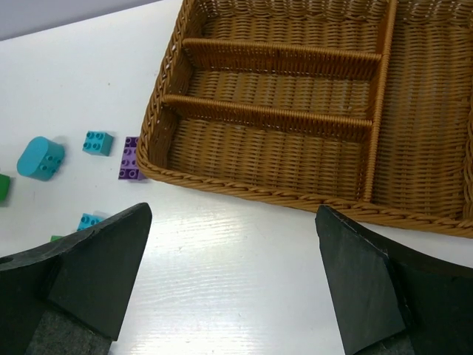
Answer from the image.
> Does the purple brick at (128, 169) need to be pushed right or left to be horizontally centred in the photo?
right
> in the image, relative to the purple brick at (128, 169), is the brown wicker tray at (264, 112) left or right?
right
> Picture-wise, does getting the brown wicker tray at (264, 112) to the purple brick at (128, 169) require moving it down or up?
down
